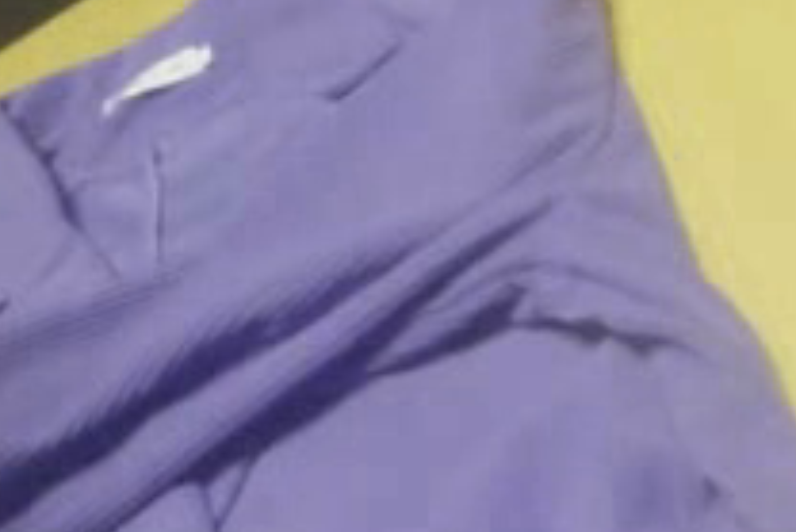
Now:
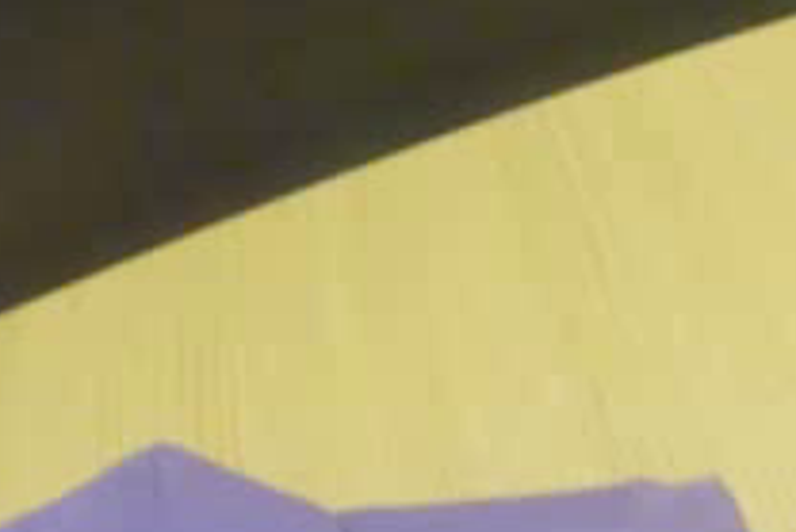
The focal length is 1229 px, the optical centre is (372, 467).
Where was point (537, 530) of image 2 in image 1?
out of view
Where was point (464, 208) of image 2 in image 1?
out of view
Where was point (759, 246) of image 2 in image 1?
out of view
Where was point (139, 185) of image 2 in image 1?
out of view
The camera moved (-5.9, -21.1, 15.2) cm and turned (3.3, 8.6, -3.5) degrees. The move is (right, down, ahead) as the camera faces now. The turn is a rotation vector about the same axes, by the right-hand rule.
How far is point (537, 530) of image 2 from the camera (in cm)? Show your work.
In image 1: out of view, so can't triangulate
Depth ~ 29.3 cm
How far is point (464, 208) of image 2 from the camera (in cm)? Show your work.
In image 1: out of view, so can't triangulate
Depth ~ 39.6 cm
